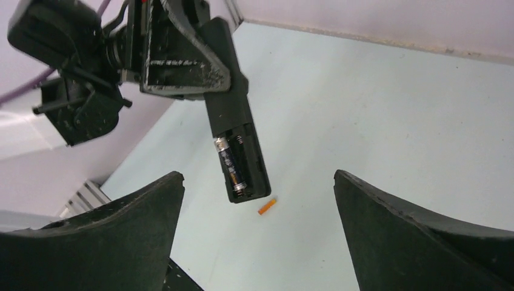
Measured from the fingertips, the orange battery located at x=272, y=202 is 40 centimetres away.
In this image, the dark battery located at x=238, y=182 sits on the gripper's left.
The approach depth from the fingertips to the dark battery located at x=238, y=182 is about 2 centimetres.
